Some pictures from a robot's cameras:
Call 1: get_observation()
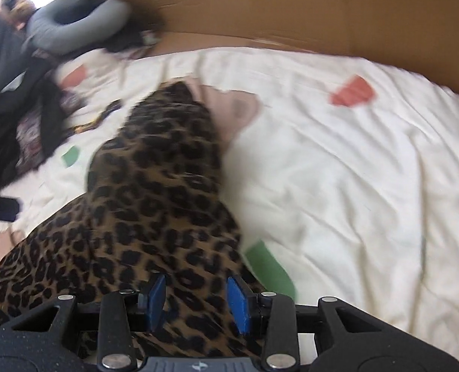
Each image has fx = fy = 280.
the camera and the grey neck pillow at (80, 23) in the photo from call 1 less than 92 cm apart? Yes.
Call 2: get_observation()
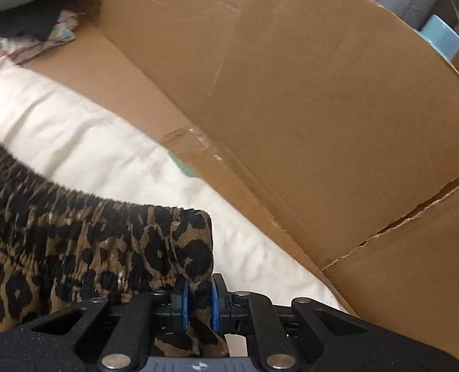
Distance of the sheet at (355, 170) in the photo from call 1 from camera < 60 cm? Yes.
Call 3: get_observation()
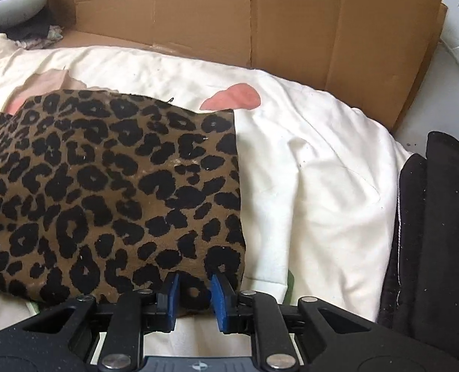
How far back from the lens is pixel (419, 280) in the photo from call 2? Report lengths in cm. 16.8 cm.
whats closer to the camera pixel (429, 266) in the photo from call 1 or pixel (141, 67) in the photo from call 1 Pixel (429, 266) in the photo from call 1.
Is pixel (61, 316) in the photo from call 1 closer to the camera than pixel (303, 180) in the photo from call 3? Yes.
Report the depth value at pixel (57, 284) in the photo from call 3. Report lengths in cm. 14.1 cm.
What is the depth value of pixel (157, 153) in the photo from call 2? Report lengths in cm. 23.9 cm.
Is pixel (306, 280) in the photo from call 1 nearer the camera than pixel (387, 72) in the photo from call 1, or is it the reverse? Pixel (306, 280) in the photo from call 1.
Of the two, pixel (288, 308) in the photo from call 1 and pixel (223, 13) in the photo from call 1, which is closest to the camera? Pixel (288, 308) in the photo from call 1.
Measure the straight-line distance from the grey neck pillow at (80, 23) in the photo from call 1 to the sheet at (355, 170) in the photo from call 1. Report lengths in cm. 68.6 cm.
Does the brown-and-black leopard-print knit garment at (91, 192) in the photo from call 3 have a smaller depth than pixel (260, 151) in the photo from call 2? Yes.
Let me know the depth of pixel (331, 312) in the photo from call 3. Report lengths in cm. 7.7 cm.
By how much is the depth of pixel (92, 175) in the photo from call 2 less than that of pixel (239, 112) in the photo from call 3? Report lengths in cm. 9.5 cm.
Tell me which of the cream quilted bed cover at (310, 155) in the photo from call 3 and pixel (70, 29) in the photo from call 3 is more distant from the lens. Pixel (70, 29) in the photo from call 3.
